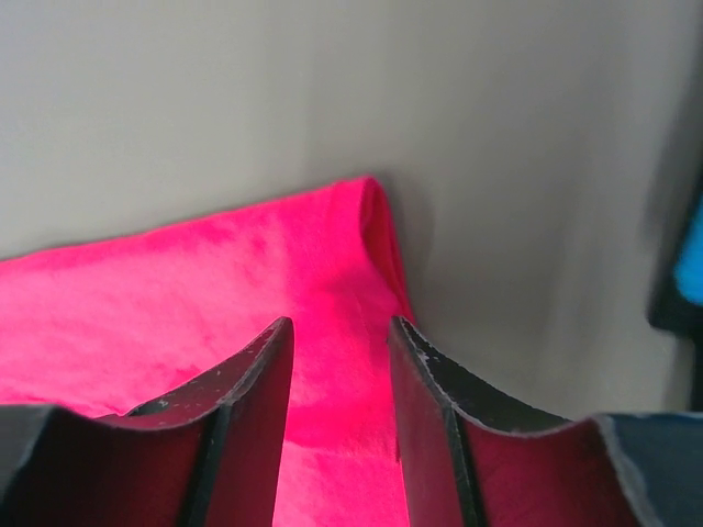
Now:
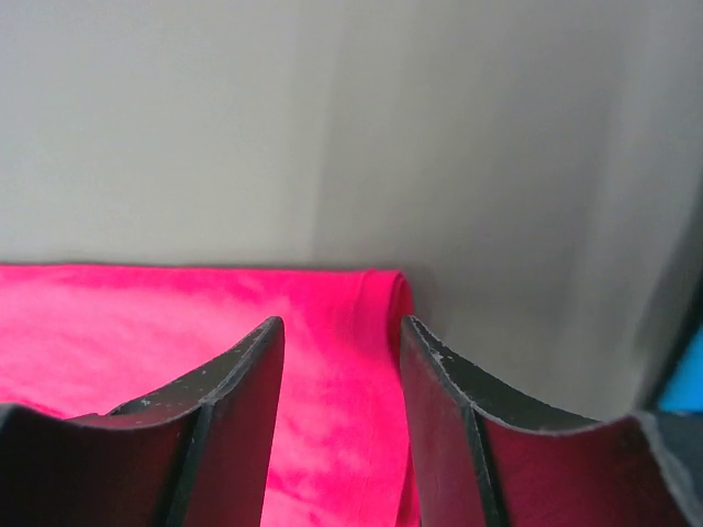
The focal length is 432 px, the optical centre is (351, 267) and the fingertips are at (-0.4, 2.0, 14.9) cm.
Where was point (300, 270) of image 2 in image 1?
[270, 200]
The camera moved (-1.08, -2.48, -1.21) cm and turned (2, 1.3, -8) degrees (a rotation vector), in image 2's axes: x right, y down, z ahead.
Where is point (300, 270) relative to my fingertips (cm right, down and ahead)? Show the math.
Match in image 1: (270, 200)
Lens distortion: small
Without the rotation = (270, 200) rotated by (-2, -1.3, 8) degrees = (269, 204)
Shift in y = 204 - 270 = -66 px
Pixels from centre = 204 - 267 = -63 px
Depth = (focal length * move down - pixels from centre * move ahead) / shift = (432 * (-2.48) - (-63) * (-1.21)) / (-66) = (-1071.36 - 76.23) / (-66) = -1147.59 / (-66) = 17.4 cm
Right of the camera = (x - centre x) * depth / focal length = (300 - 351) * 17.4 / 432 = -2.1 cm
Down from the camera = (y - centre y) * depth / focal length = (270 - 267) * 17.4 / 432 = 0.1 cm
From the fingertips = (right, down, depth) - fingertips = (-2.1, 0.1, 17.4) - (-0.4, 2.0, 14.9) = (-1.7, -1.9, 2.5) cm
Between the fingers? no
